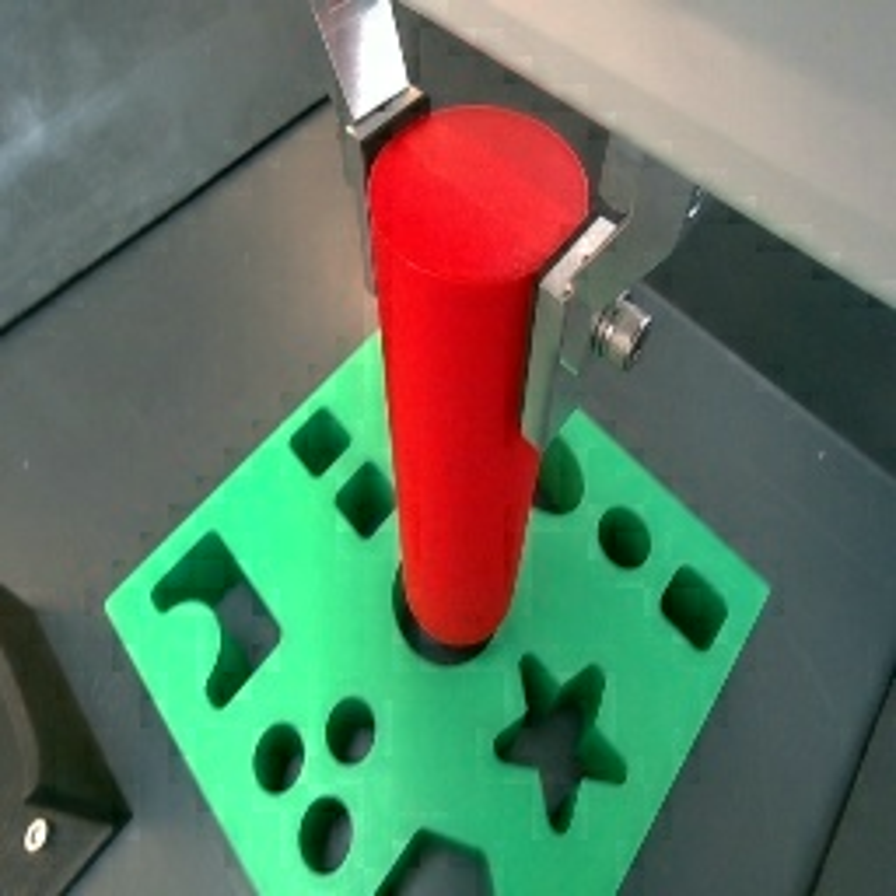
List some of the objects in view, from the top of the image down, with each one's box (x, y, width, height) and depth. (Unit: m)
- green shape sorter board: [108, 336, 658, 560]; 0.236 m
- black plastic part: [0, 584, 130, 312]; 0.227 m

